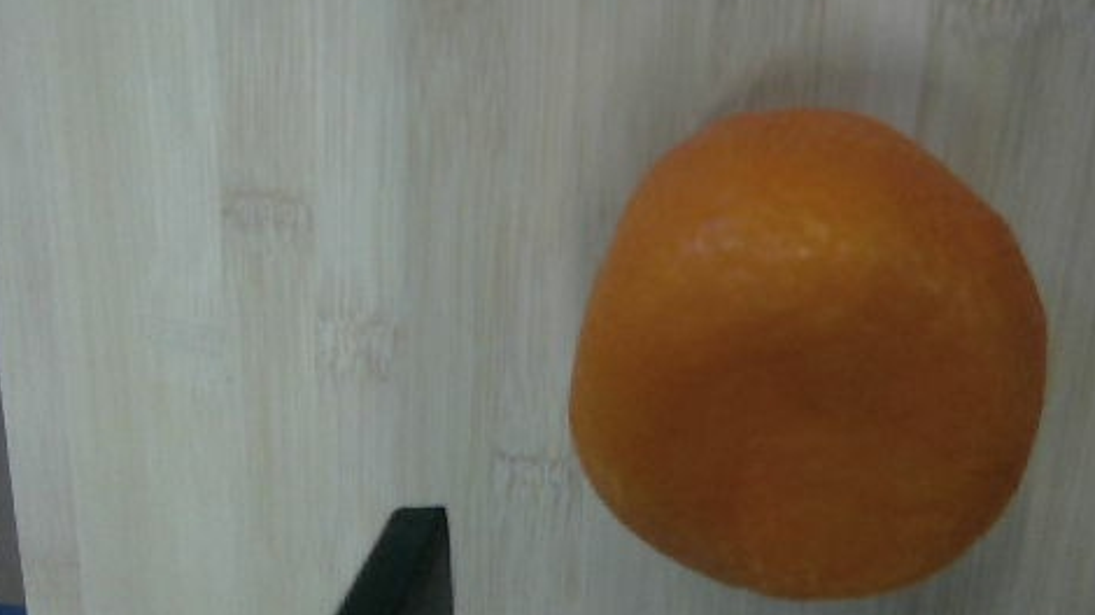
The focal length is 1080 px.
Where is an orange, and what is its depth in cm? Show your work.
Location: (811, 348)
Edges: (593, 293), (1037, 416)
Apparent span = √((1037 - 593)² + (416 - 293)²) = 461 px
Physical span ≈ 6.4 cm
Depth = focal length · physical span / apparent span = 1080 · 6.4 / 461 = 15.0 cm
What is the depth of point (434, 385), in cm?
22.0
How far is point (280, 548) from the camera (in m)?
0.235
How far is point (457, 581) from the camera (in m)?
0.231
